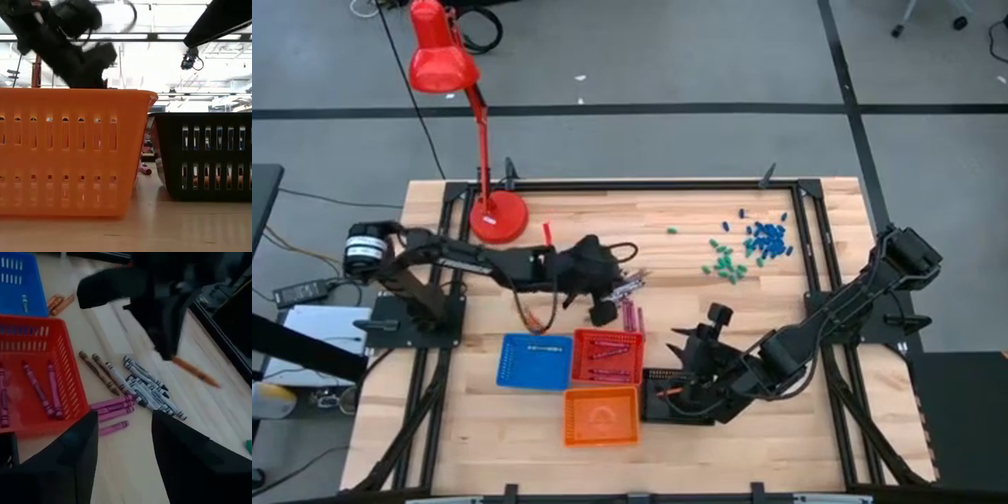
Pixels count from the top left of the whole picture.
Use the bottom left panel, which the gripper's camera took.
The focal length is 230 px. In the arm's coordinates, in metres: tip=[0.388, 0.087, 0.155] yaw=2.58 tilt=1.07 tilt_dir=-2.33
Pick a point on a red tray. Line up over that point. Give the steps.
Red tray: at (67, 378)
Going straight down, the gripper lands at: (62, 493)
Offset right in the picture ≈ -0.015 m (measured parallel to the ground, though from here the point appears right of the landing spot)
Offset up in the picture ≈ 0.121 m
Picture right, in the arm's axes = (cos(yaw), sin(yaw)) = (cos(2.58), sin(2.58)) = (-0.846, 0.533)
Picture up, in the arm's axes = (-sin(yaw), cos(yaw)) = (-0.533, -0.846)
Move = offset right × picture right + offset up × picture up = -0.015 × (-0.846, 0.533) + 0.121 × (-0.533, -0.846) = (-0.052, -0.110) m
New position = tip + move = (0.388, 0.087) + (-0.052, -0.110) = (0.336, -0.023) m
Length of the move = √((-0.052)² + (-0.110)²) = 0.122 m
Lined up already (within 0.02 m)? 0.122 ≥ 0.02, so no
